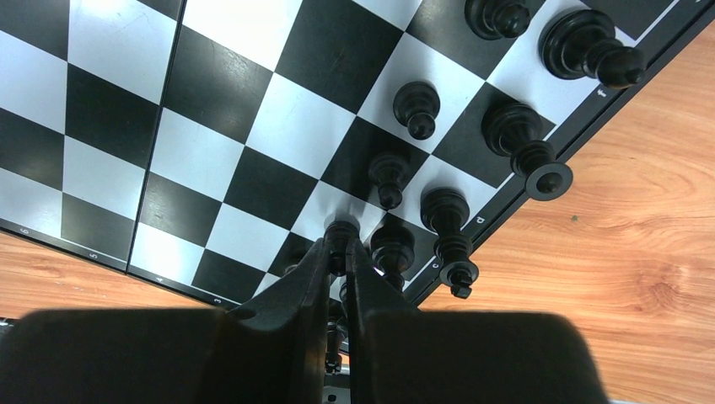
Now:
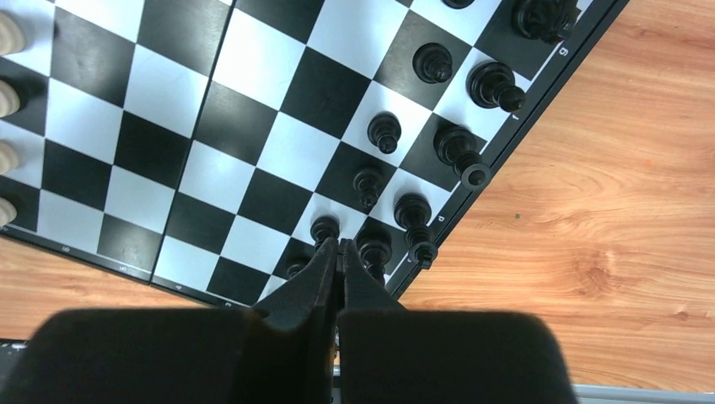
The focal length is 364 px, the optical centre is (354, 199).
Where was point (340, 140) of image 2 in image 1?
[355, 115]
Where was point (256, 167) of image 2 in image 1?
[246, 145]
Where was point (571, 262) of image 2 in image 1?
[632, 274]
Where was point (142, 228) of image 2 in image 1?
[109, 212]
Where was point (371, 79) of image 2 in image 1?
[403, 31]
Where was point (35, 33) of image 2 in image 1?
out of view
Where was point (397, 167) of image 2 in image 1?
[430, 154]
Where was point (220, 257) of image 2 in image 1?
[205, 249]
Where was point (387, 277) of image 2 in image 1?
[406, 283]
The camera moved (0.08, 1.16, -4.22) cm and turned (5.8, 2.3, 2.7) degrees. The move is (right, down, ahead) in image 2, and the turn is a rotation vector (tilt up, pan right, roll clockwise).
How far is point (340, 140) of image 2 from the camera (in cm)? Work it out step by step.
Match in image 1: (355, 115)
Lens distortion: small
Corrected for the turn = (355, 115) rotated by (-5.8, -2.3, -2.7) degrees = (337, 153)
Shift in y = 153 − 140 = 13 px
Pixels from centre = 153 − 199 = -46 px
Depth = (focal length × move down − pixels from centre × move ahead) ÷ shift = (364 × 1.16 − (-46) × (-4.22)) ÷ 13 = (422.24 − 194.12) ÷ 13 = 228.12 ÷ 13 = 17.5 cm
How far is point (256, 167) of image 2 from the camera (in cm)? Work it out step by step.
Match in image 1: (246, 145)
Lens distortion: small
Corrected for the turn = (246, 145) rotated by (-5.8, -2.3, -2.7) degrees = (229, 187)
Shift in x = 229 − 256 = -27 px
Pixels from centre = 229 − 354 = -125 px
Depth = (focal length × move right − pixels from centre × move ahead) ÷ shift = (364 × 0.08 − (-125) × (-4.22)) ÷ (-27) = (29.12 − 527.5) ÷ (-27) = -498.38 ÷ (-27) = 18.5 cm
